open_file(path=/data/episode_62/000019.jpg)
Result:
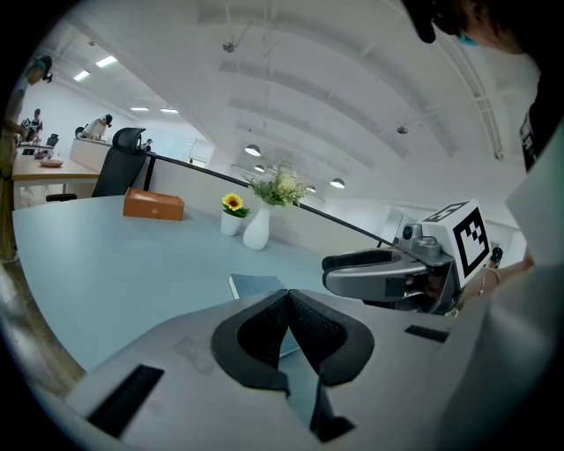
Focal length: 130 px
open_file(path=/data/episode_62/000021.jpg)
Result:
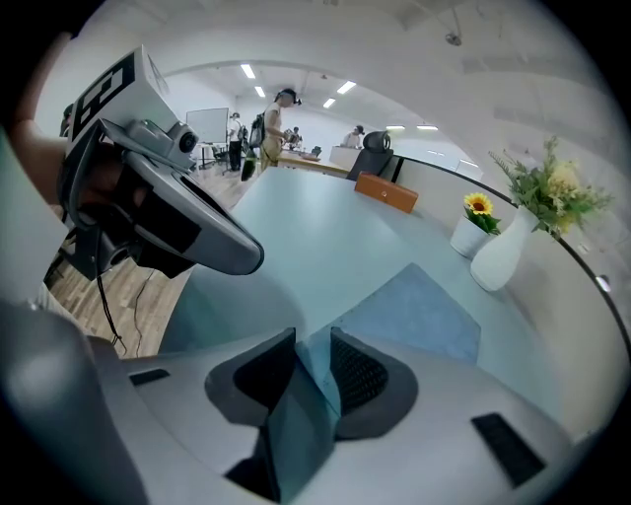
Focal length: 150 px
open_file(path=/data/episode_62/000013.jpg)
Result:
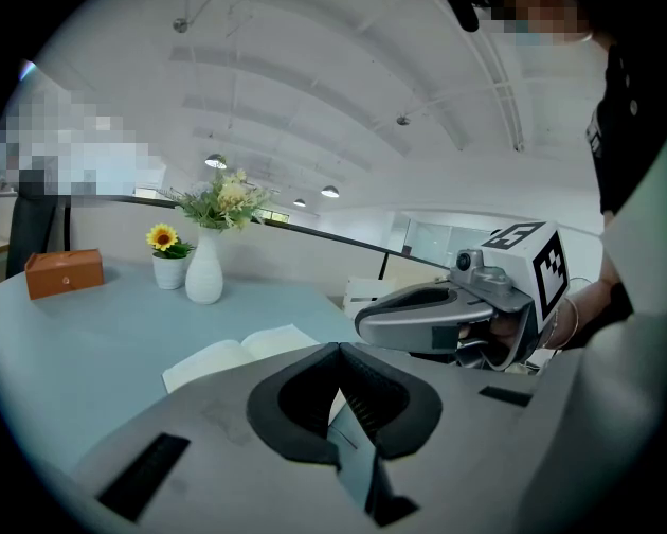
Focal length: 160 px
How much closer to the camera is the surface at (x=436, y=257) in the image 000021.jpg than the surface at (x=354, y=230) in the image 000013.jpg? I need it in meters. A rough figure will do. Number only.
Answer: 4.8
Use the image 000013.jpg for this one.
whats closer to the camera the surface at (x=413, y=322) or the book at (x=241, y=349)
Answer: surface at (x=413, y=322)
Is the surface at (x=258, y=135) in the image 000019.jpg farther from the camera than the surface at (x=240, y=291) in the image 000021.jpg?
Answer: yes
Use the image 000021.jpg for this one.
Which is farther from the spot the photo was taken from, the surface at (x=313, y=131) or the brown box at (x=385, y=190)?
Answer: surface at (x=313, y=131)
